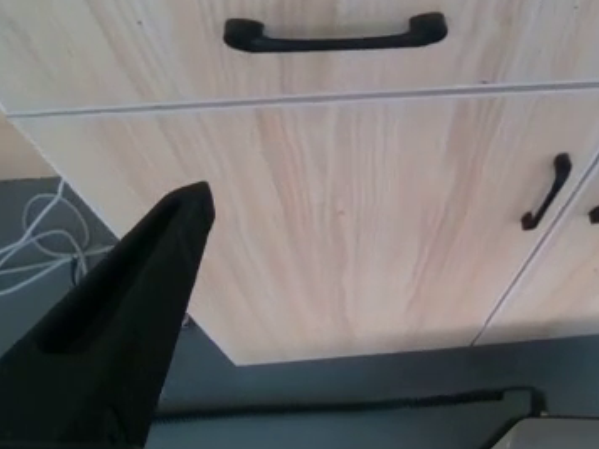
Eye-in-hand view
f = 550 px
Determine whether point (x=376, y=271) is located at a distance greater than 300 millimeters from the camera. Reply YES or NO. YES.
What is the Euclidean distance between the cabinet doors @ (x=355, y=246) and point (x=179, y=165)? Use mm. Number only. 215
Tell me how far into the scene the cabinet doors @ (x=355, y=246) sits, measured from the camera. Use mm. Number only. 590
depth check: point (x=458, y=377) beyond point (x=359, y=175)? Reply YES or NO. YES.
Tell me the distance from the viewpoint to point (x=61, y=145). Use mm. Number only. 428
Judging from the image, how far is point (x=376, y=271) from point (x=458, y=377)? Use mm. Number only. 435
